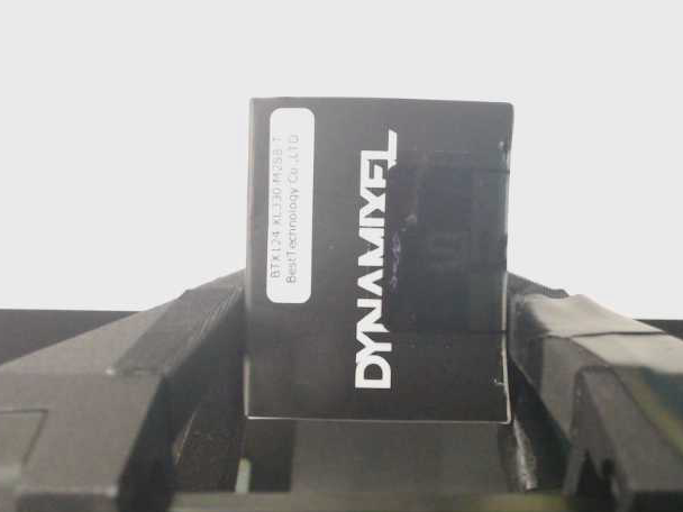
Distance between the surface at (337, 88) and the box at (379, 259) please
Roughly is fine. Don't use digits. -> nine centimetres
distance from camera to the box at (379, 259)? Roughly is fine. Don't use digits. -> fourteen centimetres
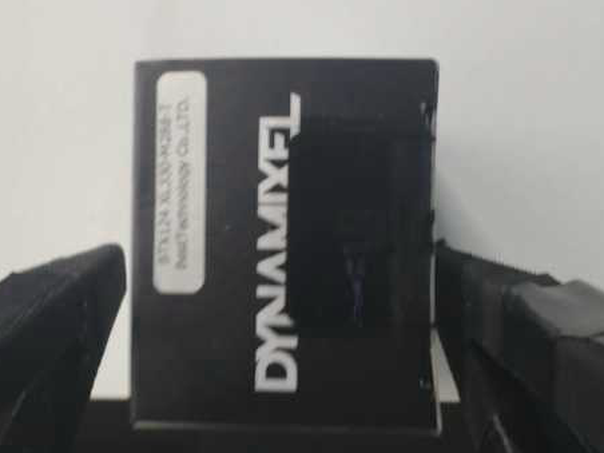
Distance between the surface at (584, 84) and the box at (215, 312) please
Roughly is fine. Don't use digits. -> eleven centimetres
distance from camera to the box at (215, 312)? Roughly is fine. Don't use digits. -> thirteen centimetres
